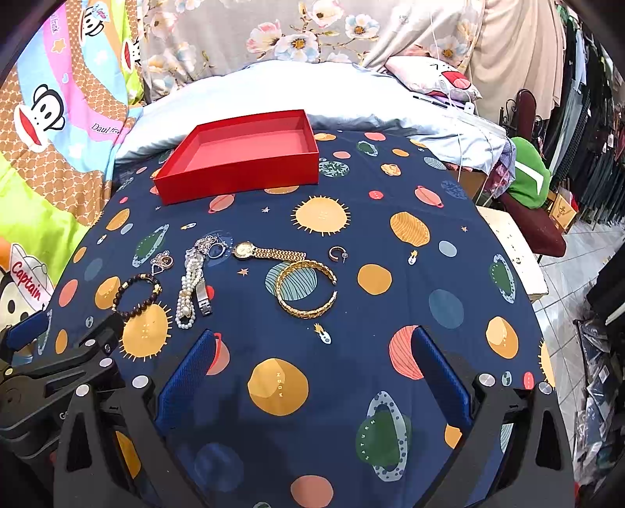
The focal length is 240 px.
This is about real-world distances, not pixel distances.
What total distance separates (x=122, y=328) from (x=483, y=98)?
1526 mm

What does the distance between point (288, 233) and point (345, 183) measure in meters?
0.13

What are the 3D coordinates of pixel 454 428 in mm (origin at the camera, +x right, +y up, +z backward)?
(113, -134, -136)

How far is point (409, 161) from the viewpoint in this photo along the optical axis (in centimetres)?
39.4

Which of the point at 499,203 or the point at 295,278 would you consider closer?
the point at 295,278

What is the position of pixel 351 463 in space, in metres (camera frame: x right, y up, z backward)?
(0.027, -0.144, -0.128)

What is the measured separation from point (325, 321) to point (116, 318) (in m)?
0.17

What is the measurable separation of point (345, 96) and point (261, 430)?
0.78 m

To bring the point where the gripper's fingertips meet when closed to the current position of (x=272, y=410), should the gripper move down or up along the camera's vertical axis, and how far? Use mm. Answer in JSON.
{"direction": "down", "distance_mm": 73}

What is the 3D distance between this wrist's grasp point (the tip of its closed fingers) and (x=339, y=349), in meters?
0.07

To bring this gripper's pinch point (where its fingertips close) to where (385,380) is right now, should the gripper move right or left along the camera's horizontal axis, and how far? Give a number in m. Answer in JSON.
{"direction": "right", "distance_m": 0.055}

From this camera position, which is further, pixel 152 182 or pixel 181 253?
pixel 152 182

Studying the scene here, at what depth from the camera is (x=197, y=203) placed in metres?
0.31

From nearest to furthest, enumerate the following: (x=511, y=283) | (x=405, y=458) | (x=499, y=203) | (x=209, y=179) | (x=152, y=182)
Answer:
(x=405, y=458)
(x=511, y=283)
(x=209, y=179)
(x=152, y=182)
(x=499, y=203)

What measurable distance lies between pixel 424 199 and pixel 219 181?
11.55 inches

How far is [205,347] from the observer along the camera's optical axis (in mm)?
99

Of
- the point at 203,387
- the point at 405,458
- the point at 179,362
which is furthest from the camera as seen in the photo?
the point at 203,387

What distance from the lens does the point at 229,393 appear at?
16.2 centimetres

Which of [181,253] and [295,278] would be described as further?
[181,253]

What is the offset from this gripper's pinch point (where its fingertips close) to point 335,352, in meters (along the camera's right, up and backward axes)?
(0.017, -0.036, -0.057)

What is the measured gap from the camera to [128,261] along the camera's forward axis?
0.818 ft

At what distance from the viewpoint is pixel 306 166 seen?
30.7 centimetres

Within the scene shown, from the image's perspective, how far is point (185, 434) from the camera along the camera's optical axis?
0.445ft

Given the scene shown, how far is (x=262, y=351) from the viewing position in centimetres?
18.8

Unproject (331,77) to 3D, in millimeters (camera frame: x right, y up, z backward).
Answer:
(76, 821, -842)

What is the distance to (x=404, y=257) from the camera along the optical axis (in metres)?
0.25

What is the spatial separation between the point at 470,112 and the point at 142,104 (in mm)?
1315
